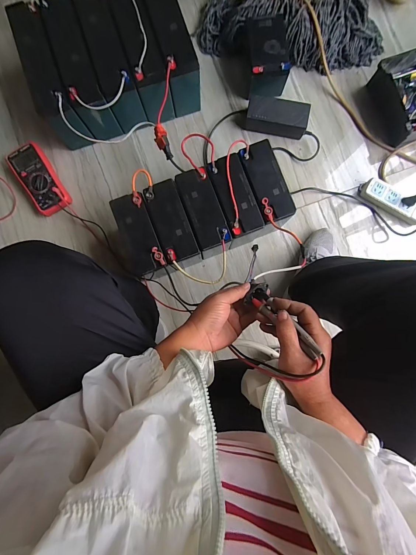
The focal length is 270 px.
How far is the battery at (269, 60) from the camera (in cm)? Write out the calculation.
Edges: (268, 17), (270, 96)
Actual span ≈ 21.6 cm
Span in pixels = √((270 - 268)² + (96 - 17)²) = 79 px
Distance = focal length × actual span / span in pixels = 270 × 21.6 / 79 = 73.8 cm
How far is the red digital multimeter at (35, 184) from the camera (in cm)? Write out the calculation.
Edges: (18, 148), (59, 211)
Actual span ≈ 20.4 cm
Span in pixels = √((59 - 18)² + (211 - 148)²) = 75 px
Distance = focal length × actual span / span in pixels = 270 × 20.4 / 75 = 73.4 cm
